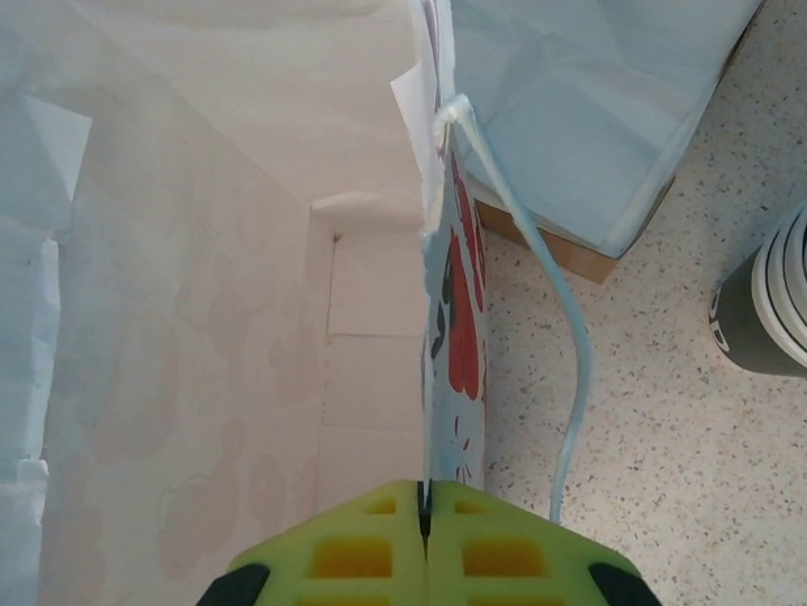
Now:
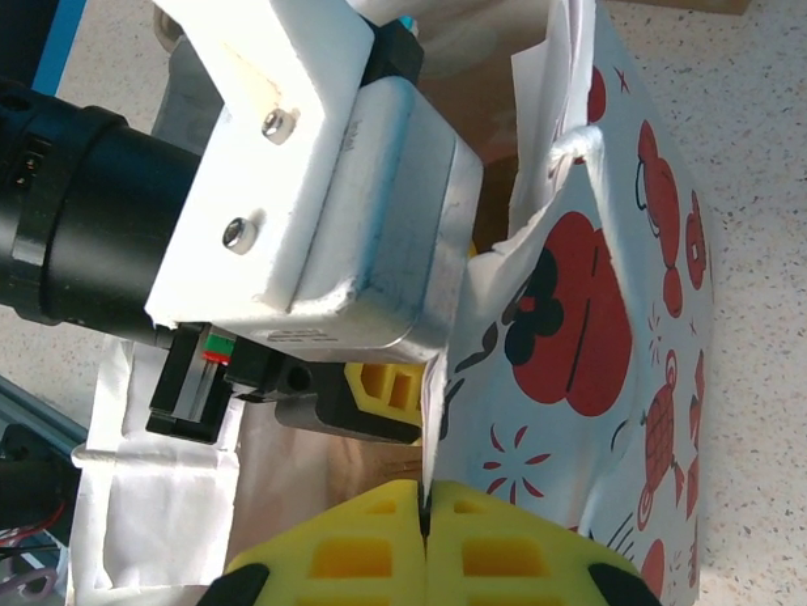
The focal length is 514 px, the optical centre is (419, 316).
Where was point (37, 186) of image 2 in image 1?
moved
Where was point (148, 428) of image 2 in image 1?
moved
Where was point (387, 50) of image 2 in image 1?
moved
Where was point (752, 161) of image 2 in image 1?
[593, 438]
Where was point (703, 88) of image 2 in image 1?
[558, 350]
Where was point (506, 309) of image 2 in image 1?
moved
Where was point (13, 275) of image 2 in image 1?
moved
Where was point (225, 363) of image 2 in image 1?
out of view
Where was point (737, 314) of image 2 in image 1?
hidden
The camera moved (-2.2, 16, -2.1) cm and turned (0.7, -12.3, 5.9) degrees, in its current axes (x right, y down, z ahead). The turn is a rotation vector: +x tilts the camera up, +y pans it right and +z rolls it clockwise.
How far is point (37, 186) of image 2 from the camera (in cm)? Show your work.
Same point in image 1: it moved, so can't triangulate
Estimated depth ≈ 11.8 cm
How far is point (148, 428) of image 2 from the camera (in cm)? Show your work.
Same point in image 1: it moved, so can't triangulate
Estimated depth ≈ 13.1 cm
